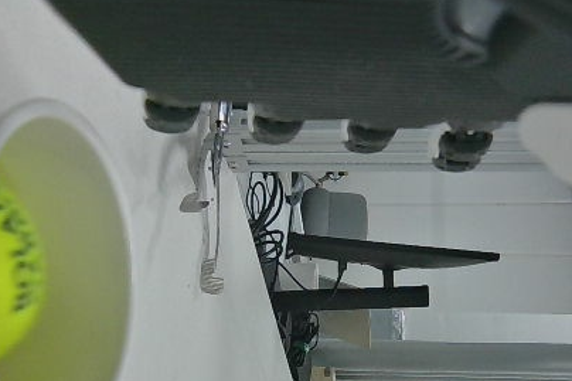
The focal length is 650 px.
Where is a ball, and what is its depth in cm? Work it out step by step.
Location: (9, 244)
Edges: (9, 189), (9, 351)
Size in pixels = 351 - 189 = 162 px
Real size ≈ 5.3 cm
Distance from the camera = focal length · real size / size in pixels = 650 · 5.3 / 162 = 21.3 cm
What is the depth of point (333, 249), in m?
1.10
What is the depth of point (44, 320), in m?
0.23
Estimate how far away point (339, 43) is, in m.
0.09
